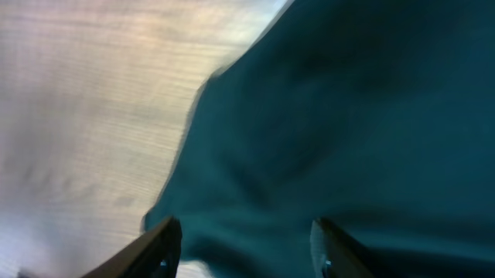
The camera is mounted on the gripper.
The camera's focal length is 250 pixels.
Query: Move the jaws to point at the garment at pixel [341, 133]: how far each way? Roughly is fine. Answer in a sentence.
Result: Lining the jaws up with the garment at pixel [341, 133] requires a translation of 2 in to the right and 0 in up.
Query: If the end effector travels 1 in straight along where it's pointed, does it stop short of the garment at pixel [341, 133]? Reply YES or NO.
Result: YES
